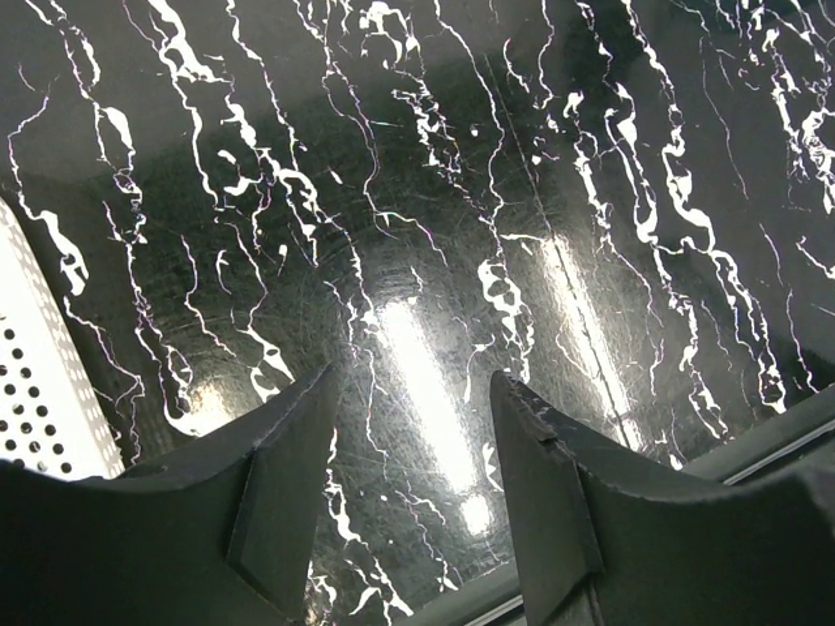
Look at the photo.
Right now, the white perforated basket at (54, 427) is 9.6 in from the gripper tips.
